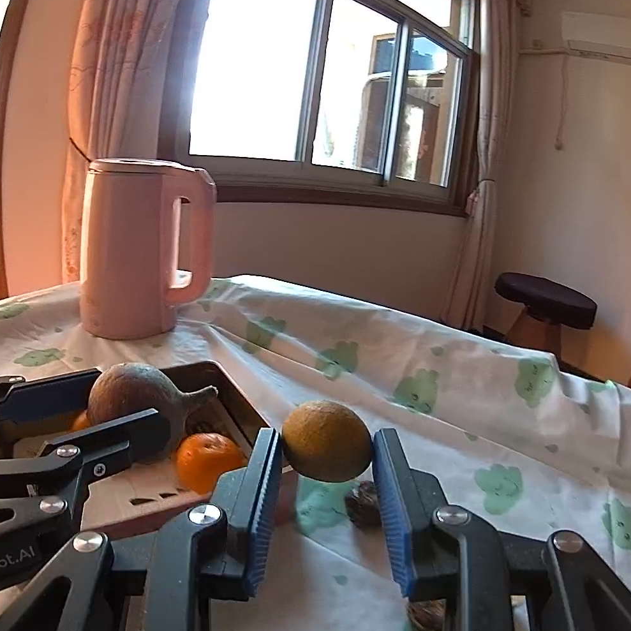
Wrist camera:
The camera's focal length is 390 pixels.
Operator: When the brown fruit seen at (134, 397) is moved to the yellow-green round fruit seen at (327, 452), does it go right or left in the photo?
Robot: right
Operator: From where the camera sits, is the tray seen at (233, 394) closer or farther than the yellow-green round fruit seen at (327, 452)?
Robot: farther
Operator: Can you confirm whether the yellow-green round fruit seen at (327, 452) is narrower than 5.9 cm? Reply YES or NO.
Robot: YES
